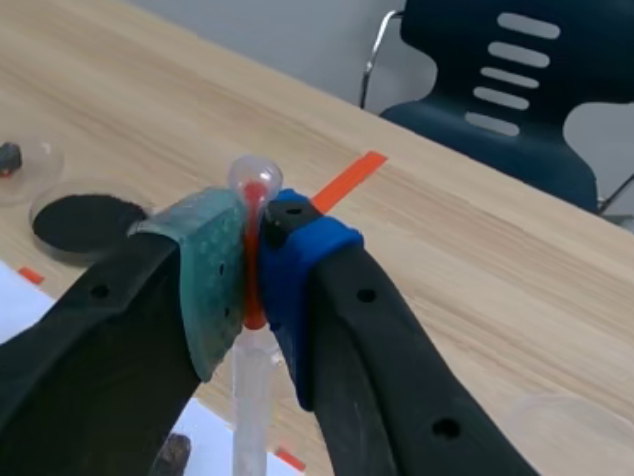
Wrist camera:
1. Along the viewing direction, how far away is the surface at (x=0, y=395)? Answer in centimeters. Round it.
Close to 7 centimeters.
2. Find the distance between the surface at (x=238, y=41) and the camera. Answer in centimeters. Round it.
Roughly 130 centimeters from the viewpoint.
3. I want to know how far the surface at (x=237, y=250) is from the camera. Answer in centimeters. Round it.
About 12 centimeters.
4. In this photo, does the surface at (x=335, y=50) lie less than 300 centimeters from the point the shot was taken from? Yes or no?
yes
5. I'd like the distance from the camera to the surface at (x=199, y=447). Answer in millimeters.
The depth is 378 millimeters.
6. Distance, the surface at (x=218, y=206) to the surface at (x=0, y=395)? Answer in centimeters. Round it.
Close to 5 centimeters.
